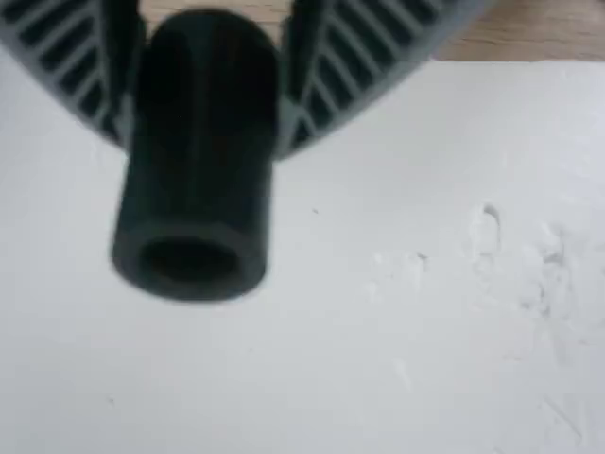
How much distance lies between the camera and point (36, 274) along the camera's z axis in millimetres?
220

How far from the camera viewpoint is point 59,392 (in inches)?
8.74

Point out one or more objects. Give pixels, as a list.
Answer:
- white mat (425, 313)
- black sleeve (194, 189)

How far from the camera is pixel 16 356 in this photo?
0.718ft

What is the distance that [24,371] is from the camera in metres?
0.219
